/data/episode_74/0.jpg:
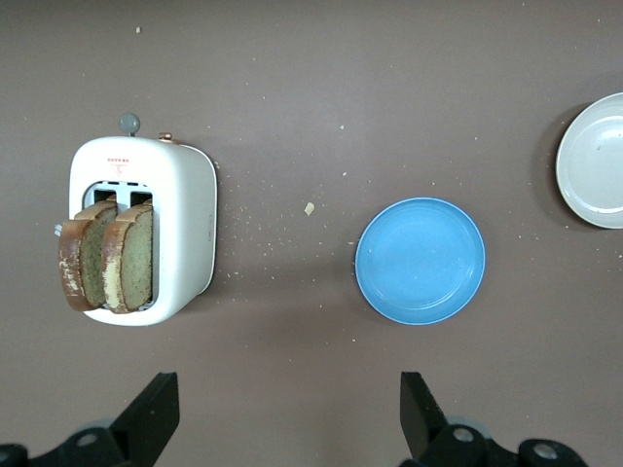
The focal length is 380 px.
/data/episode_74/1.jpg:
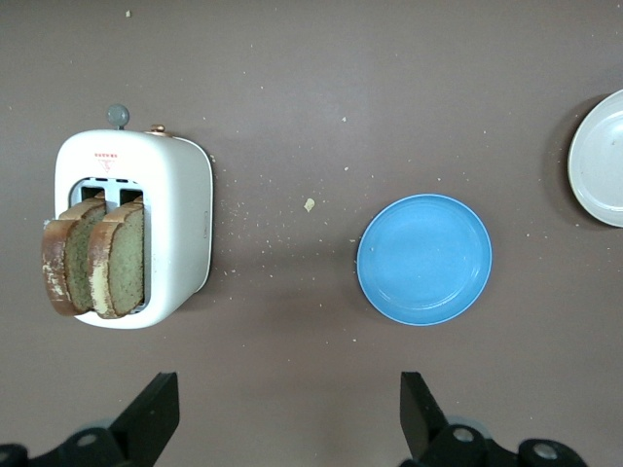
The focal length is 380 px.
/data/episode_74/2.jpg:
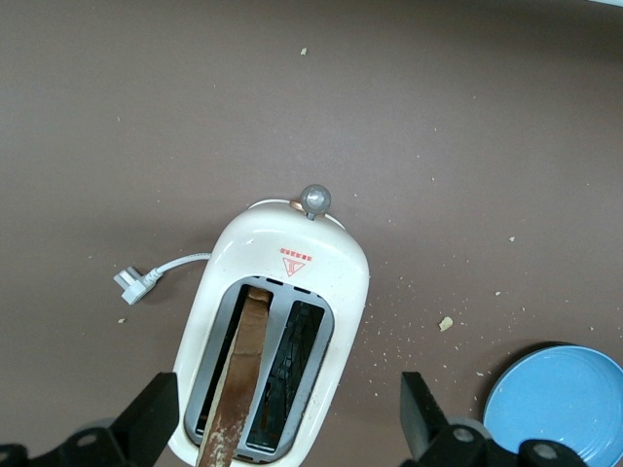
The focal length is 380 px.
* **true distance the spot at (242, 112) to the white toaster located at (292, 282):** 9.0 inches
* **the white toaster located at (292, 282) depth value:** 11.1 inches
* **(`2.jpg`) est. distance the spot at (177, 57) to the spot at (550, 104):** 16.8 inches
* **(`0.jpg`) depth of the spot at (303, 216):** 23.0 inches
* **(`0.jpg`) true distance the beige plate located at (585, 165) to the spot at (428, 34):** 11.8 inches
